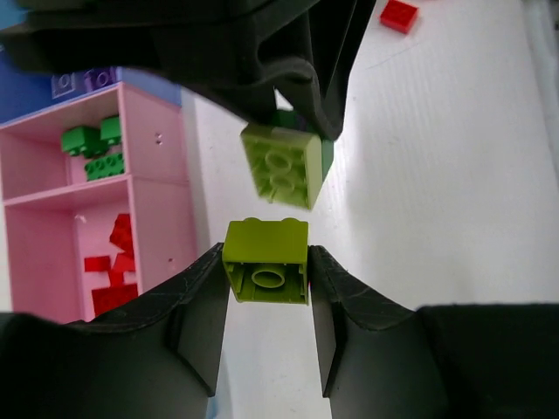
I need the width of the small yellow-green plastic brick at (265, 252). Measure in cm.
3.1 centimeters or so.
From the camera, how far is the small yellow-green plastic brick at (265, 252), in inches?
Maybe 5.0 inches.
